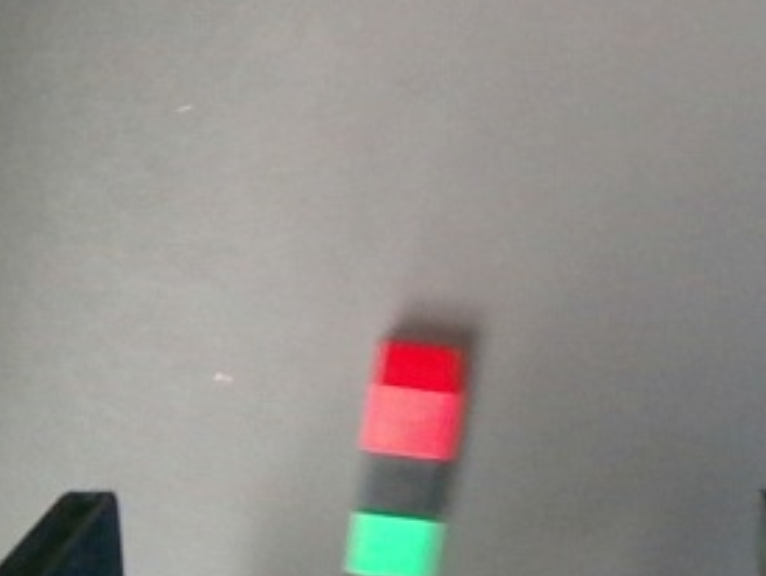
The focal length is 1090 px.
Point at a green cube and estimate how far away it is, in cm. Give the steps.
Location: (389, 549)
Edges: (347, 543), (439, 553)
Size in pixels = √((439 − 347)² + (553 − 543)²) = 93 px
Actual size ≈ 4.2 cm
Depth = focal length × actual size ÷ size in pixels = 1090 × 4.2 ÷ 93 = 49.2 cm
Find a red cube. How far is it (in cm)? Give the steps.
Location: (415, 390)
Edges: (408, 457), (420, 346)
Size in pixels = √((420 − 408)² + (457 − 346)²) = 112 px
Actual size ≈ 4.7 cm
Depth = focal length × actual size ÷ size in pixels = 1090 × 4.7 ÷ 112 = 45.7 cm
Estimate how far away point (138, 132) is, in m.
0.437
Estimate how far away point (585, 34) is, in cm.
43.4
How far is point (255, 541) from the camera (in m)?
0.506
